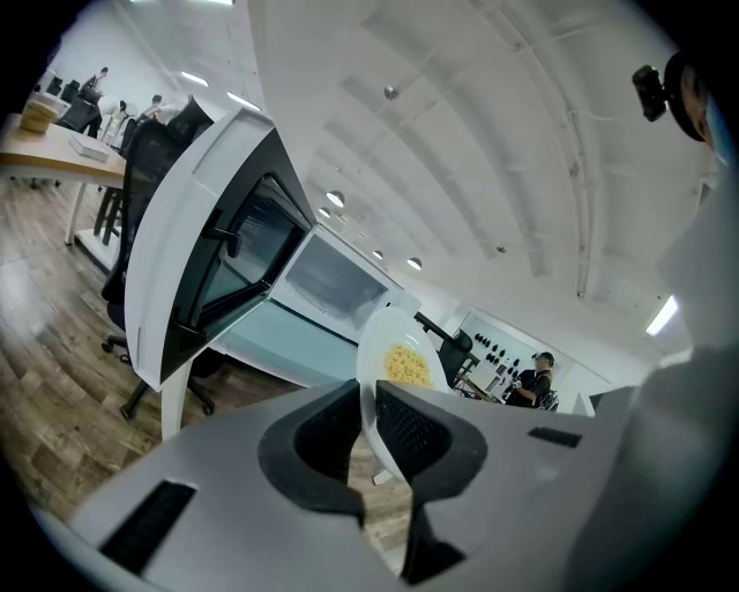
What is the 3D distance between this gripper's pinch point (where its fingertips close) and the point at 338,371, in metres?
0.306

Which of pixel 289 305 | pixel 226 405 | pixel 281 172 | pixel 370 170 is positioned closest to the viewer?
pixel 281 172

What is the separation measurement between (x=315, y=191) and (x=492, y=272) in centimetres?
577.3

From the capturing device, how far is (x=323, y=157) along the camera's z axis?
374.2 centimetres

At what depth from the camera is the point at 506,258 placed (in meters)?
3.699

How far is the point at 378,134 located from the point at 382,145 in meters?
0.246

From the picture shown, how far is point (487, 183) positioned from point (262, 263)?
3.660m

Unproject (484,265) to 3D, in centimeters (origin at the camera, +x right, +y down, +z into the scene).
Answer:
(349.4, -92.5, 464.7)

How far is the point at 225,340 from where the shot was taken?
25.1cm

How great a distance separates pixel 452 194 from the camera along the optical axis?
322.8cm

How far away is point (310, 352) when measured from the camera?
1.234 ft

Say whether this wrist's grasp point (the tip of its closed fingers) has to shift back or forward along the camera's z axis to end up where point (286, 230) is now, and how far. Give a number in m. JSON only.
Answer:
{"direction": "forward", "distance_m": 0.199}

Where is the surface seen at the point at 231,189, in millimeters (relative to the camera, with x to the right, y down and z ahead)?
(-86, -67, 83)

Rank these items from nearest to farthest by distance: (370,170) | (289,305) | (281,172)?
(281,172)
(289,305)
(370,170)

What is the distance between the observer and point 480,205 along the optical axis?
115.97 inches

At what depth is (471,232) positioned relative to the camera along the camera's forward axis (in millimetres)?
3864

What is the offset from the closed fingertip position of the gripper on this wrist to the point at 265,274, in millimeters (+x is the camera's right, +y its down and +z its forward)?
(-247, -103, 260)

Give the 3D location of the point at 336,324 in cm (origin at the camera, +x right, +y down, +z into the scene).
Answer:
(-9.9, 8.9, 53.8)

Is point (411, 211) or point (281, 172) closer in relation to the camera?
point (281, 172)

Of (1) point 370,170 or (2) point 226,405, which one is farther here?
(1) point 370,170

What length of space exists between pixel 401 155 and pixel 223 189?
161.20 inches

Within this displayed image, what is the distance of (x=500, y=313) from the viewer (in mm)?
3815

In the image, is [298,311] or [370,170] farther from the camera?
[370,170]

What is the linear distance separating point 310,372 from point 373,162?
453.6 centimetres

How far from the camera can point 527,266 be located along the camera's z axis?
3.327m

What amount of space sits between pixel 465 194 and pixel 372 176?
7.456 feet

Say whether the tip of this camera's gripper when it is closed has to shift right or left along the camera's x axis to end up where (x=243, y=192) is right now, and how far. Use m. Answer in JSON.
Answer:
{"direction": "left", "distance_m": 0.096}
